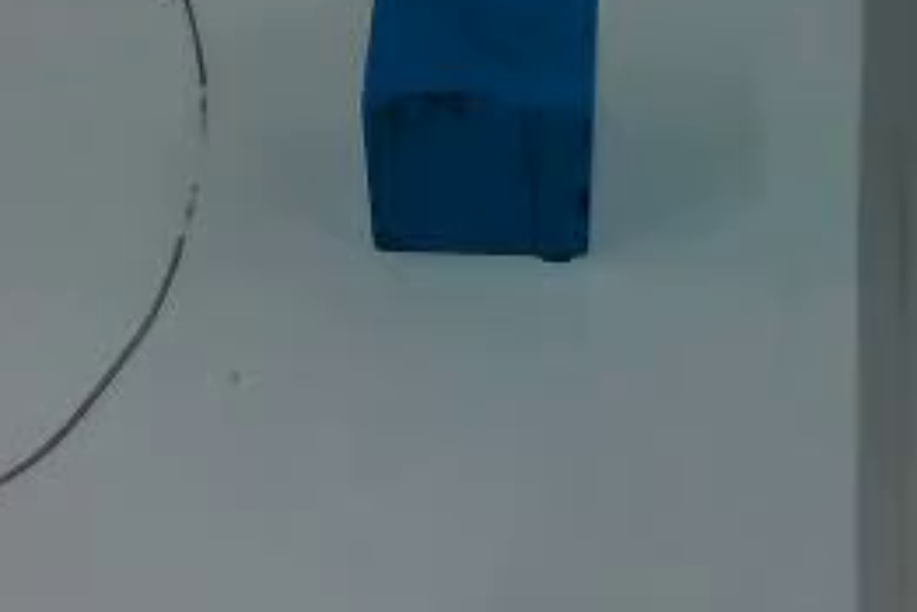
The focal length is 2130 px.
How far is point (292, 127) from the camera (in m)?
0.51
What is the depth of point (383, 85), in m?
0.45
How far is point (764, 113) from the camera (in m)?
0.51
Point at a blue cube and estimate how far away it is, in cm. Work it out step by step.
Location: (484, 33)
Edge pixels: (364, 98), (592, 105)
Size in the image = √((592 - 364)² + (105 - 98)²) = 228 px
True size ≈ 4.8 cm
Depth = focal length × true size / size in the image = 2130 × 4.8 / 228 = 44.8 cm
